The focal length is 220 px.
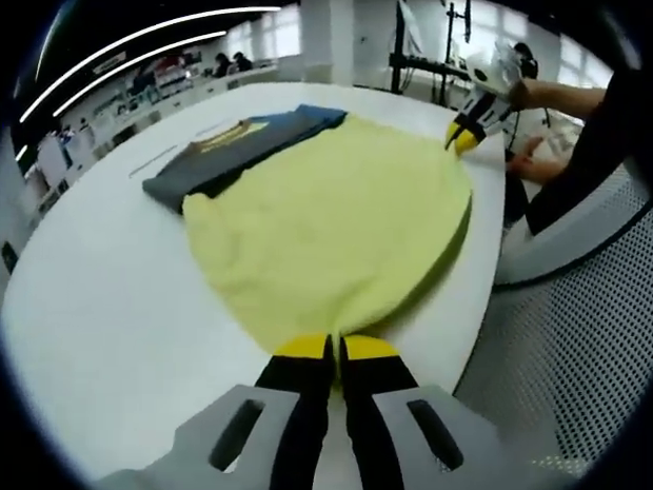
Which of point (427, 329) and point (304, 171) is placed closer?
point (427, 329)

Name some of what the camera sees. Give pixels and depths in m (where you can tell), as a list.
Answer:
- pale yellow garment (330, 223): 0.183 m
- white table (103, 308)
- perforated grey chair (577, 339)

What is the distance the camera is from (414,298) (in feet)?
0.458

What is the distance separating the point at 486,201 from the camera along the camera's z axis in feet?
0.681

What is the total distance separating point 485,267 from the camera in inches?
6.02

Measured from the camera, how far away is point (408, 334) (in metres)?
0.124

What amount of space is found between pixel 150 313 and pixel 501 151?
57.2 cm

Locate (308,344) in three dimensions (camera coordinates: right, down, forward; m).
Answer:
(-0.009, 0.046, 0.097)

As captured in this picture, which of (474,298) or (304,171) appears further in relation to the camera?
(304,171)

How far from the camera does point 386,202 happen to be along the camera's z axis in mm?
199

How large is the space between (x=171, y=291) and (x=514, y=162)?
3.584ft

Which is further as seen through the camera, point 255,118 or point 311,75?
point 311,75

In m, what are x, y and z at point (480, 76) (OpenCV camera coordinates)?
(0.211, -0.231, 0.184)

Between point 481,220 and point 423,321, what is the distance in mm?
135

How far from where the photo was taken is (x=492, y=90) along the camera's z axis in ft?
0.619

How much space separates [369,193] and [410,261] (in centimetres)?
8.6

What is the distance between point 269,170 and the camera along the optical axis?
0.248 m

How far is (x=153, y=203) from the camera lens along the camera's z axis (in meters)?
0.225
